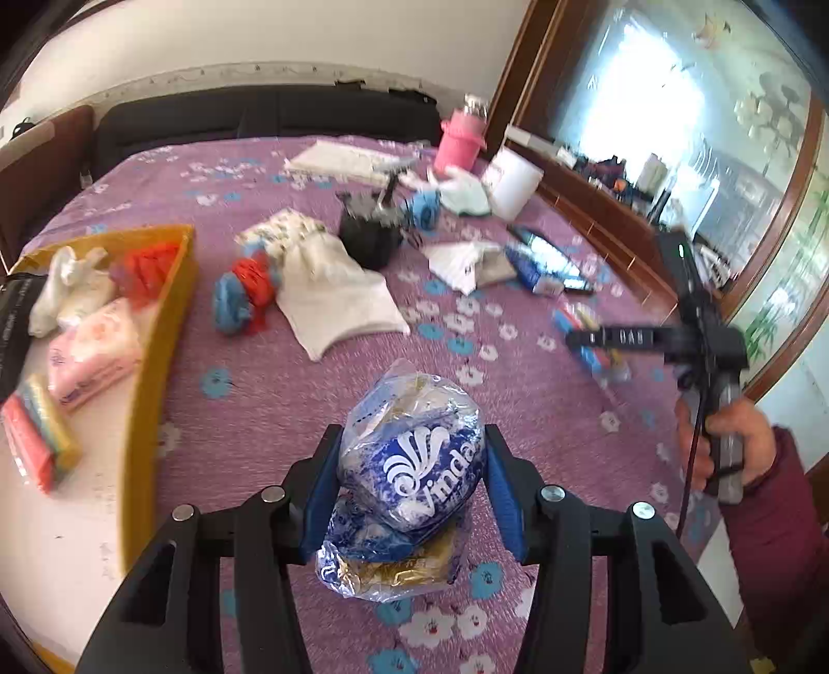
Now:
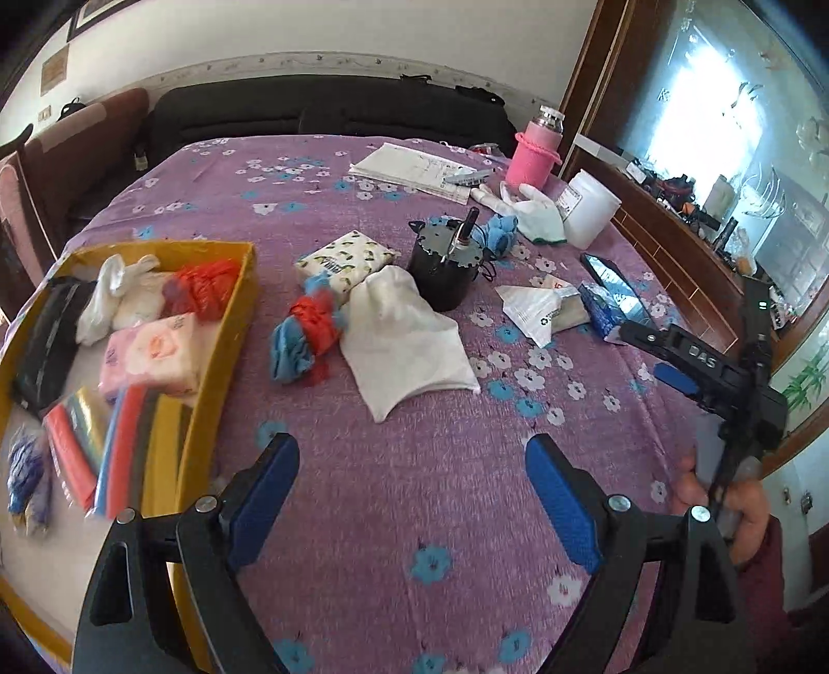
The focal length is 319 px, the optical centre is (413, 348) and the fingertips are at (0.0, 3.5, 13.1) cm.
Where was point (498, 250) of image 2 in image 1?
[423, 220]
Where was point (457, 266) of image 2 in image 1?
[380, 226]
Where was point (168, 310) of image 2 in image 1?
[116, 291]
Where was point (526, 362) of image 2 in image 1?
[454, 309]
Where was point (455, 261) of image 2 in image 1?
[378, 222]
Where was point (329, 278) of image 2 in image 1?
[266, 245]
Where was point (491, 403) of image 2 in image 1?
[422, 342]
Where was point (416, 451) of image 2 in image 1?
[351, 385]
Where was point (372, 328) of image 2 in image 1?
[305, 284]
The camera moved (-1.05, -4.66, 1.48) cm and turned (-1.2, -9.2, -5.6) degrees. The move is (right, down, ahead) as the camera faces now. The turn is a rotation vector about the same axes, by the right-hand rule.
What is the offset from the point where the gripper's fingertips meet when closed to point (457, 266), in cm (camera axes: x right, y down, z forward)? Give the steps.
In image 1: (380, 226)
Lens distortion: too large to triangulate
Estimated depth: about 24.0 cm
Right of the camera: about 3.4 cm
Down from the camera: about -6.3 cm
From the fingertips = (right, down, depth) - fingertips = (3.4, -6.3, 24.0) - (0.0, 3.5, 13.1) = (3.4, -9.8, 10.9) cm
Would closing now pinch that exact spot? no
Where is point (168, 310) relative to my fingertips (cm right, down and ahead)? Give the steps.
In image 1: (116, 291)
Lens distortion: too large to triangulate
Estimated depth: about 18.8 cm
Right of the camera: about -18.5 cm
Down from the camera: about -2.8 cm
From the fingertips = (right, down, depth) - fingertips = (-18.5, -2.8, 18.8) - (0.0, 3.5, 13.1) = (-18.5, -6.3, 5.7) cm
Would closing now pinch that exact spot? no
